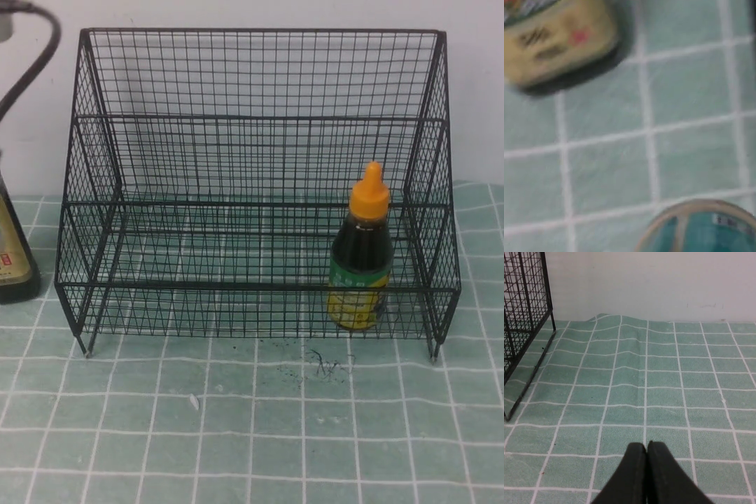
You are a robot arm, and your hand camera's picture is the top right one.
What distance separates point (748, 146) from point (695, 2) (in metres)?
0.087

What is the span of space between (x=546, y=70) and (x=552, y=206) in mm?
80

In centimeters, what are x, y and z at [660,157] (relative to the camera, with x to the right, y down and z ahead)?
(1.6, 1.7, 38.9)

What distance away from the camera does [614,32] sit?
0.360m

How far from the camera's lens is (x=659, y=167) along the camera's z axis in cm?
38.8

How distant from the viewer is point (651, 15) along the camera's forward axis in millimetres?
402

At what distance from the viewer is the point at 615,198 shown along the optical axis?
38.9 centimetres

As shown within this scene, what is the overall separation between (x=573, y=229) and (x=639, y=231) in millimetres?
36

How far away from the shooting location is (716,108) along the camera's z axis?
38.8cm

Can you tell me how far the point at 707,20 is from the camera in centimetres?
39.6

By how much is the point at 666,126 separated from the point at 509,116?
0.089m

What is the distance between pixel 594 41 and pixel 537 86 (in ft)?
0.161

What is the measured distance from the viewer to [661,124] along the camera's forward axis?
391 millimetres

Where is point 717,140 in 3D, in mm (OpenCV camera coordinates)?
(48, 8, 385)

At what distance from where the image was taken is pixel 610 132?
396mm

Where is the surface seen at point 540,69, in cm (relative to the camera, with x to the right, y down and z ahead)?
(-4.4, -2.8, 35.6)

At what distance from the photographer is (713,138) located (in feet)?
1.264
